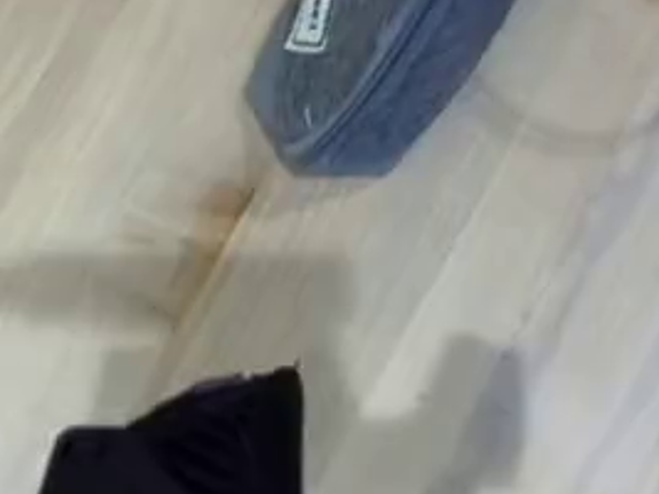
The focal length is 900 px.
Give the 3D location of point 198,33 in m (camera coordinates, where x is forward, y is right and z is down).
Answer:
(0.410, -0.059, -0.095)

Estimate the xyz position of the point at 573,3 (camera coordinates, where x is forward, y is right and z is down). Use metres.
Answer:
(0.442, 0.116, -0.114)

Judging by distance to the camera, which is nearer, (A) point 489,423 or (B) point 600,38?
(A) point 489,423

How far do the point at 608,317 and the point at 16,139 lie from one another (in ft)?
0.929

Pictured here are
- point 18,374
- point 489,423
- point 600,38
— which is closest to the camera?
point 18,374

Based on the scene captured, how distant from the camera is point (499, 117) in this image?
0.431 m

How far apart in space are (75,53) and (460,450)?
0.816 ft

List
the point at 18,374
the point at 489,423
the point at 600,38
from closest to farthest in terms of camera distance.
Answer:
the point at 18,374 → the point at 489,423 → the point at 600,38

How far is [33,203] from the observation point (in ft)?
1.282

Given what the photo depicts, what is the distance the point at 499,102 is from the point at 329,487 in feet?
0.643

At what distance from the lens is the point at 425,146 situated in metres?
0.423

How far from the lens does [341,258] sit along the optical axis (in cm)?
41.2

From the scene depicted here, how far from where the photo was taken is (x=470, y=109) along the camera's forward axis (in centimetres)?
42.8

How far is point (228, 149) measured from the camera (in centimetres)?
40.7

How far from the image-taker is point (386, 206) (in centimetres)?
41.7

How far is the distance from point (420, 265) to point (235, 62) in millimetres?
124

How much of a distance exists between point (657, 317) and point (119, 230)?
0.256m

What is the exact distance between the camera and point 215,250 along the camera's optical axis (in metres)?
0.402

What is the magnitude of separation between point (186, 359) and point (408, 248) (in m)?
0.114

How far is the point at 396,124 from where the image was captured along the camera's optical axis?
371mm

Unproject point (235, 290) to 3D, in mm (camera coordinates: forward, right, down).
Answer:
(402, -42, 20)

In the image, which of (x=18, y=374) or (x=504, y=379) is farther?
(x=504, y=379)

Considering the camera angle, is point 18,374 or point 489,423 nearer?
point 18,374
